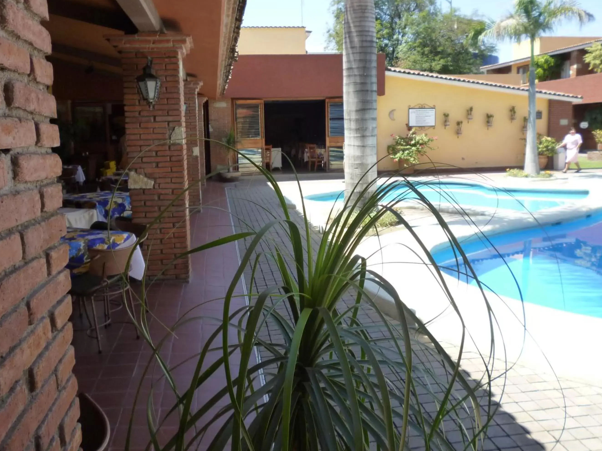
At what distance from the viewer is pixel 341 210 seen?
51.3 inches

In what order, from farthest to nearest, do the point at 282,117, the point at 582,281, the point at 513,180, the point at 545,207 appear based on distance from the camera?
the point at 282,117 > the point at 513,180 > the point at 545,207 > the point at 582,281

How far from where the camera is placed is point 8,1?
3.84ft

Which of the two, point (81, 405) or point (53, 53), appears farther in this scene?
point (53, 53)

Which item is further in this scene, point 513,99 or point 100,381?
point 513,99

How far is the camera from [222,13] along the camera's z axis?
4.61m

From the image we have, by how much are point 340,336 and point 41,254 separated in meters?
0.78

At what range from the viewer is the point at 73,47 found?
342 inches

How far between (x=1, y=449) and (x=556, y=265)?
900cm

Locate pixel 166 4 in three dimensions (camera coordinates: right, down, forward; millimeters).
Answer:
(-1140, -1867, 4373)

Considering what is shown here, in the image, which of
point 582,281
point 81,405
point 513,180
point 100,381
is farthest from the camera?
point 513,180

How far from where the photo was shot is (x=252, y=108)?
1642cm

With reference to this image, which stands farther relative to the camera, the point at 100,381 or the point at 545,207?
the point at 545,207

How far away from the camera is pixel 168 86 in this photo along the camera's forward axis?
5.52 meters

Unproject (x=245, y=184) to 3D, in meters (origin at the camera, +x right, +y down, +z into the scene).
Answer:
(-1.58, -1.17, 14.78)

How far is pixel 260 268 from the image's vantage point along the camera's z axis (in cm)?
592

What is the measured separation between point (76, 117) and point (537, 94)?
50.0 ft

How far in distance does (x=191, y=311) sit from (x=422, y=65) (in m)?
32.7

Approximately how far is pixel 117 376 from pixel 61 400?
232 cm

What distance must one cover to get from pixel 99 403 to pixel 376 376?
2.67 m

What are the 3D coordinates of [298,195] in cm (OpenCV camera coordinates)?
(-6, -68, 1202)

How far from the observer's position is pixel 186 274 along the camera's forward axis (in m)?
5.70

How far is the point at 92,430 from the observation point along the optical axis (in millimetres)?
2011
